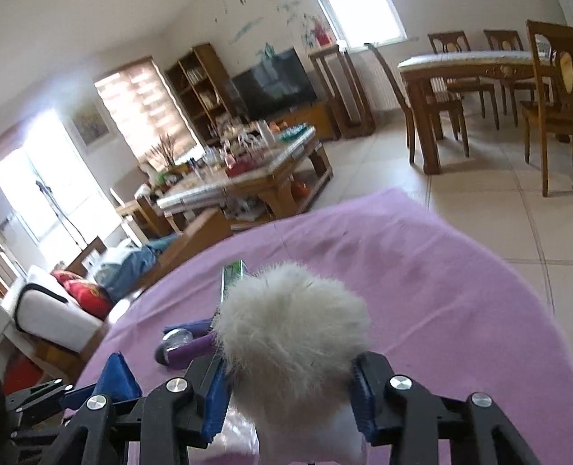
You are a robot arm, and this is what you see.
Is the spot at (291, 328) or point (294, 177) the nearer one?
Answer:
the spot at (291, 328)
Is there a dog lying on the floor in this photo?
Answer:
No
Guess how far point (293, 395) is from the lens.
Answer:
~8.2 centimetres
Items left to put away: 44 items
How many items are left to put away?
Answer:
There are 44 items left to put away.
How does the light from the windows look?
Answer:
The windows are very bright and washed out compared with the rest of the room.
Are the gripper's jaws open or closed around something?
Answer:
Closed on a fluffy object
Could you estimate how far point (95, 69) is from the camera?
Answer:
~282.3 centimetres
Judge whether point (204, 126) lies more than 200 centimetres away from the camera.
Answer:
yes
